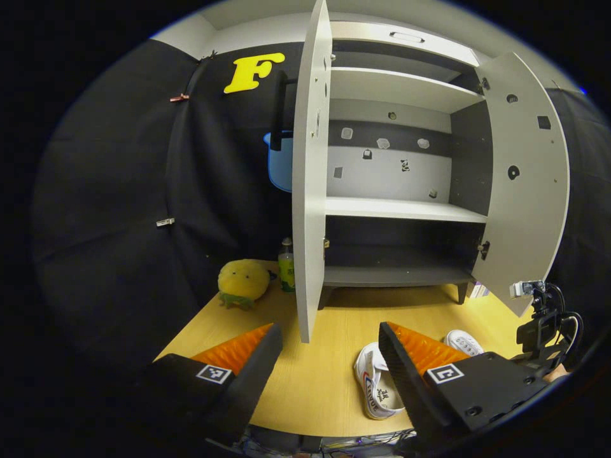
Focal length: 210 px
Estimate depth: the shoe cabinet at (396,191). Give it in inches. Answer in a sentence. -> The shoe cabinet at (396,191) appears at a camera distance of 26.8 in.
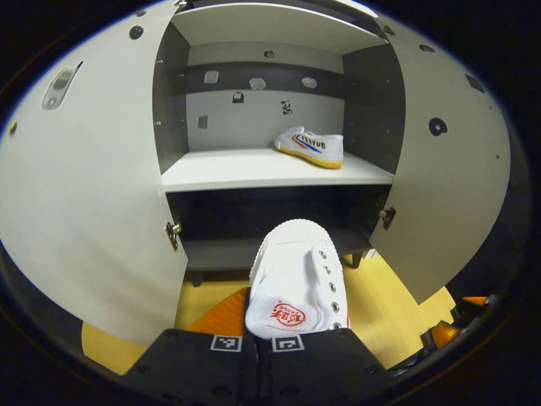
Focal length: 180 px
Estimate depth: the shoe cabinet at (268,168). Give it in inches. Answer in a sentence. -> The shoe cabinet at (268,168) appears at a camera distance of 12.9 in.
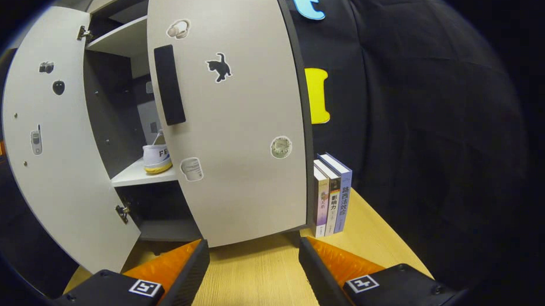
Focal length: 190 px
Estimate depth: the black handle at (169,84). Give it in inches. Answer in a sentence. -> The black handle at (169,84) appears at a camera distance of 9.4 in.
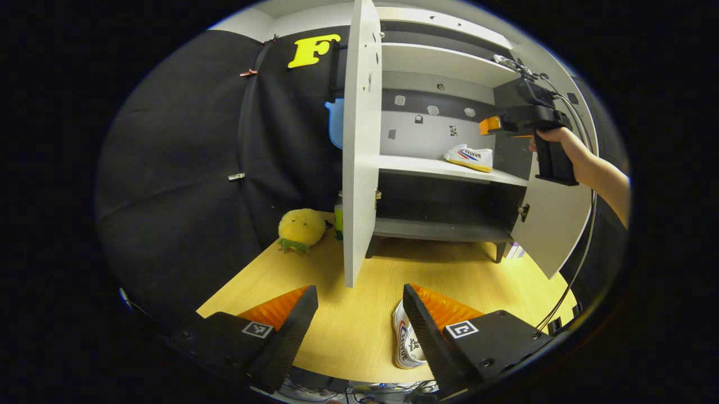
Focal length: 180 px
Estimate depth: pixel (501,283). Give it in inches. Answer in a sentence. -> Pixel (501,283) appears at a camera distance of 14.7 in.
